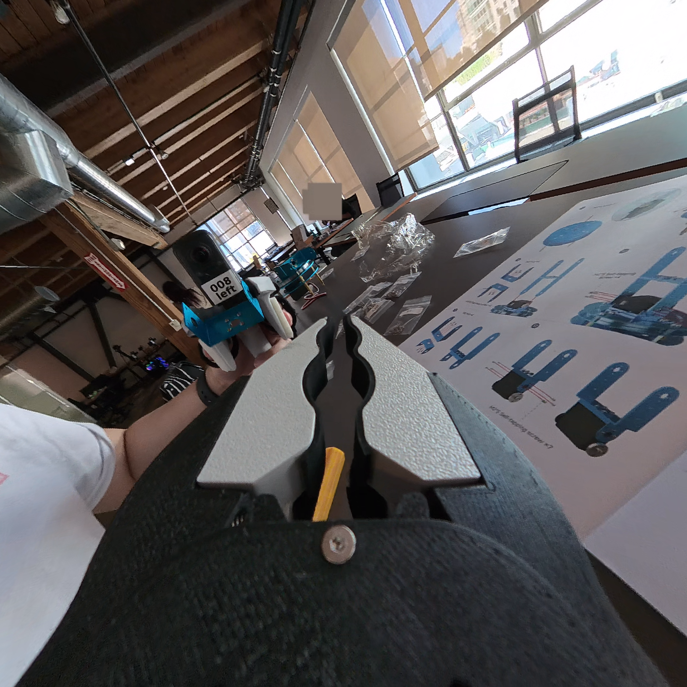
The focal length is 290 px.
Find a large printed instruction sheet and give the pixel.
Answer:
(557, 334)

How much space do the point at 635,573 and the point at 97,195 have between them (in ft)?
20.66

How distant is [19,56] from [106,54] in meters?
0.62

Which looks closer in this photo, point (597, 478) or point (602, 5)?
point (597, 478)

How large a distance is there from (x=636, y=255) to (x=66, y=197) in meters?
3.53

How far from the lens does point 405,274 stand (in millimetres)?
451

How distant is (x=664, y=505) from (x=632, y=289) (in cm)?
12.9

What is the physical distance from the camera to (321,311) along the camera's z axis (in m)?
0.55

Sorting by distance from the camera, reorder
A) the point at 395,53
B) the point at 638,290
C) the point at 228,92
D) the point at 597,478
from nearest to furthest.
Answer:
the point at 597,478 → the point at 638,290 → the point at 395,53 → the point at 228,92

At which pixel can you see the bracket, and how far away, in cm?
[227, 323], 20.5 cm

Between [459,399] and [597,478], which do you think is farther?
[597,478]

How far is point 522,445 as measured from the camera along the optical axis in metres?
0.15

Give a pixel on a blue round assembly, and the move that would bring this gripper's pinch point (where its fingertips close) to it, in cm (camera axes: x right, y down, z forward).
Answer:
[297, 267], offset (-9.5, -14.6, 45.1)

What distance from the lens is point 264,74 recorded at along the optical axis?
4.55 metres

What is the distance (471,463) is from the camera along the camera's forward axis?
67 mm

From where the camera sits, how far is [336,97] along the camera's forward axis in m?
4.68

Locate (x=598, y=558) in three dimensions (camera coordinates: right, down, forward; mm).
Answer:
(96, 81, 109)

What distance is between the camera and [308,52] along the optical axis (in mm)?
4475

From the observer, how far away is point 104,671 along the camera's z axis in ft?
0.12

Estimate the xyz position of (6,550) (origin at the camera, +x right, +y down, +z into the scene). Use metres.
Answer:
(-0.222, 0.136, 0.190)

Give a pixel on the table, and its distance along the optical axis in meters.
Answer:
(483,215), 0.445 meters
